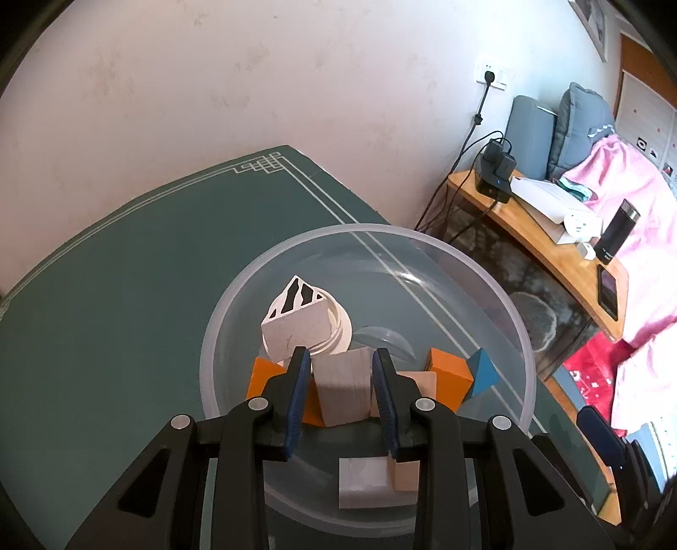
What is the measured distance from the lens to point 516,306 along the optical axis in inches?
23.22

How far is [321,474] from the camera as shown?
0.416 ft

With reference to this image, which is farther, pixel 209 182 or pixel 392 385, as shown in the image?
pixel 209 182

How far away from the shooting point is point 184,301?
0.207 m

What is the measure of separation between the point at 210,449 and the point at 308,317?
9.1cm

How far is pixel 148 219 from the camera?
28.4 centimetres

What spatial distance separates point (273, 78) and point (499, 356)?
1.601 feet

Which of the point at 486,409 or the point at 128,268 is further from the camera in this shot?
the point at 128,268

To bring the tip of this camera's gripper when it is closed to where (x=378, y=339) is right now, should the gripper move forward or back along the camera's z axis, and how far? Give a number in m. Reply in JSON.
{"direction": "forward", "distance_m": 0.057}

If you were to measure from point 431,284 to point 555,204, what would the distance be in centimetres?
49.9

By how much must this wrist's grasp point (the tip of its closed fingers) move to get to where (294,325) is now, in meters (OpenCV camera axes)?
(-0.024, -0.013, 0.011)

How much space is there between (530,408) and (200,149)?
0.526 m

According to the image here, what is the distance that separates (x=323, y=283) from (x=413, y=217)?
2.011 feet

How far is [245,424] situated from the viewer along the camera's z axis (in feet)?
0.217

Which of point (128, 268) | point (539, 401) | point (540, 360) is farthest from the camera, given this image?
point (540, 360)

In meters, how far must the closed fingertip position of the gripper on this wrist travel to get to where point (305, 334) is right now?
0.026

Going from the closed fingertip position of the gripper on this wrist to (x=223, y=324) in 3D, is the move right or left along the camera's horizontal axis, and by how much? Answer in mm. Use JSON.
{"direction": "left", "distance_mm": 74}

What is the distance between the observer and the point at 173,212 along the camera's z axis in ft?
0.953

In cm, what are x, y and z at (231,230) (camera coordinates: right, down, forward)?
(-11.8, -6.2, 26.6)

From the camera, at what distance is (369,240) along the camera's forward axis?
22.3cm

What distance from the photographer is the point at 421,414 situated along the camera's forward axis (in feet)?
0.235

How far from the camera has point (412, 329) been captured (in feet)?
0.643

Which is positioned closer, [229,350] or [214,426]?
[214,426]

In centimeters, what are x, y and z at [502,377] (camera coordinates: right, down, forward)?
(12.6, 6.9, 16.2)

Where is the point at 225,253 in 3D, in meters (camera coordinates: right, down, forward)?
(-0.114, -0.034, 0.245)

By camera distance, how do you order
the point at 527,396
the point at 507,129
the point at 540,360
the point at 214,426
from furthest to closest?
the point at 507,129 → the point at 540,360 → the point at 527,396 → the point at 214,426

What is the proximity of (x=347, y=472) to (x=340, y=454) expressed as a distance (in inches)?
1.10
